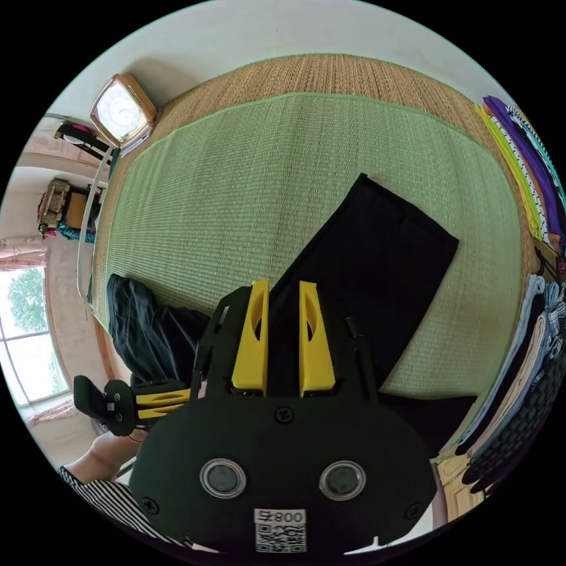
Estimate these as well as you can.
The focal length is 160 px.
> Depth estimate for pixel (356, 247), please. (Unit: cm)
16.6 cm
> please estimate depth for pixel (427, 295)
(Unit: cm)
14.6 cm
> the camera and pixel (367, 293) less than 20 cm apart?
yes
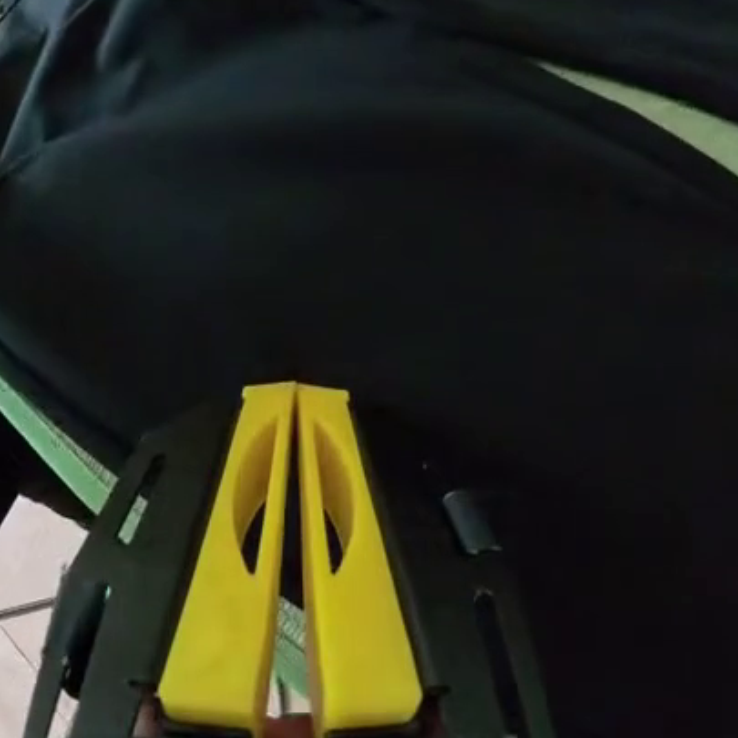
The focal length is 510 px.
> Depth estimate for pixel (580, 476), please. (Unit: cm)
14.7 cm
> please estimate depth for pixel (208, 210)
(Unit: cm)
18.8 cm
> the camera and pixel (356, 735) less than 3.3 cm apart?
no
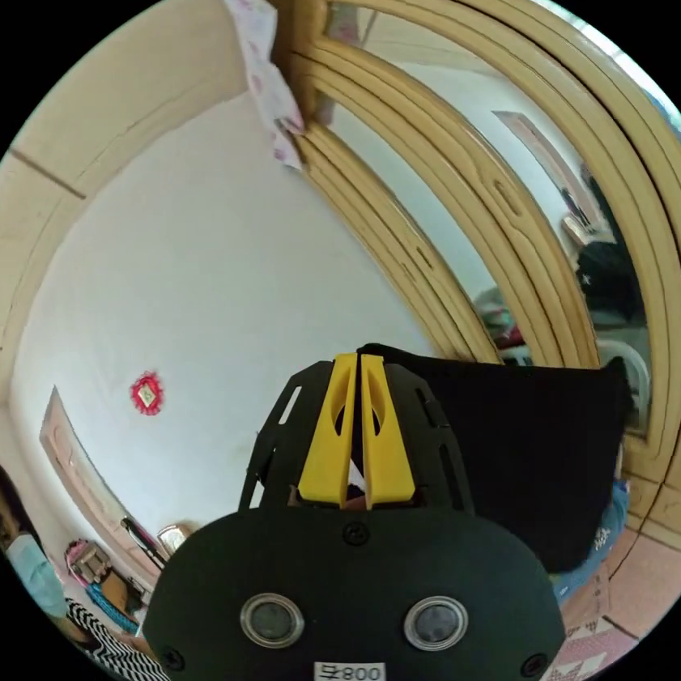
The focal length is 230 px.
> Depth estimate for pixel (253, 382), please. (Unit: cm)
99.0 cm
> please estimate depth for pixel (450, 290)
(Unit: cm)
60.9 cm
> the camera and pixel (432, 555) less than 1.4 cm apart?
no
